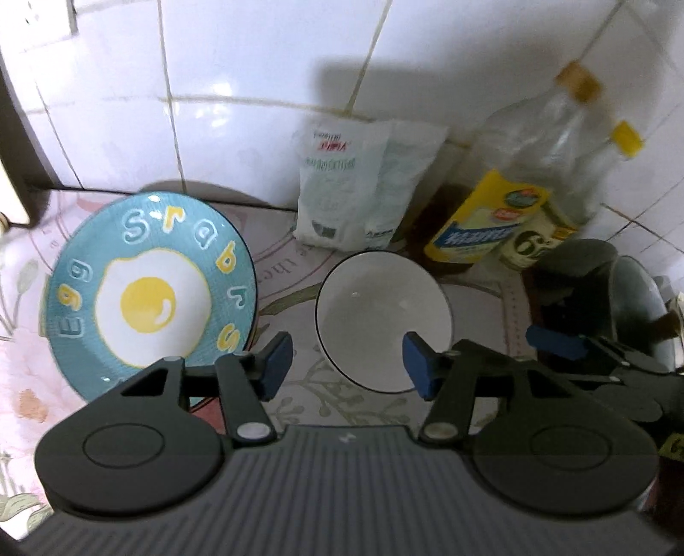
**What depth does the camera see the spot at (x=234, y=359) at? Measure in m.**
0.09 m.

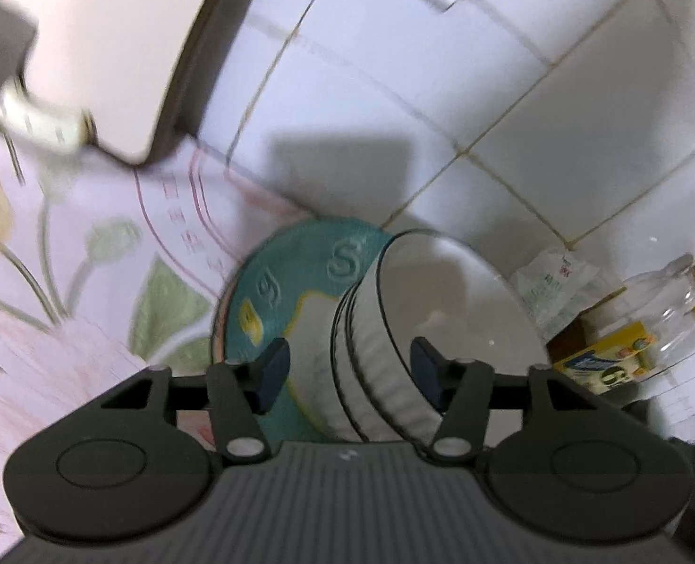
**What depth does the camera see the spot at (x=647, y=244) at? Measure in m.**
0.27 m.

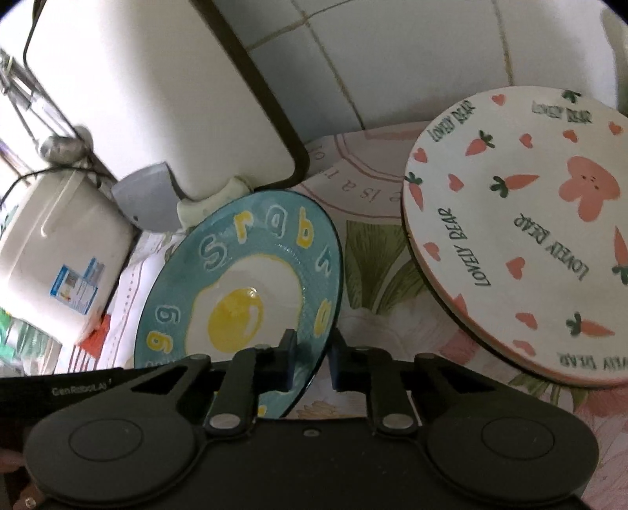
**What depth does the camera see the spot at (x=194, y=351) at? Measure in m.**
0.22 m.

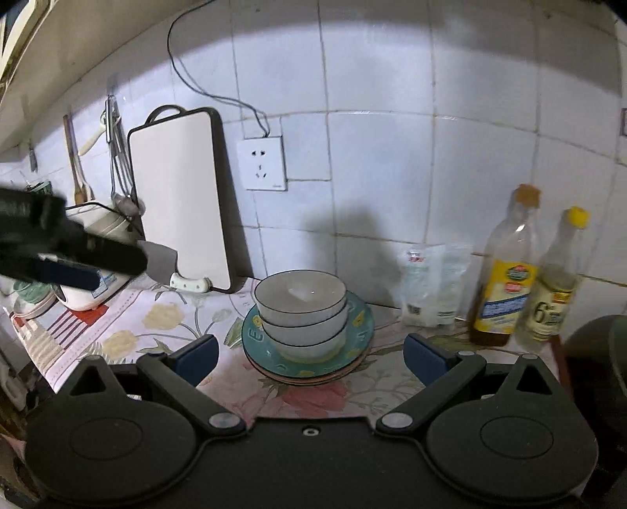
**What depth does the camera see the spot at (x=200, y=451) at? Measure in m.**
0.05 m.

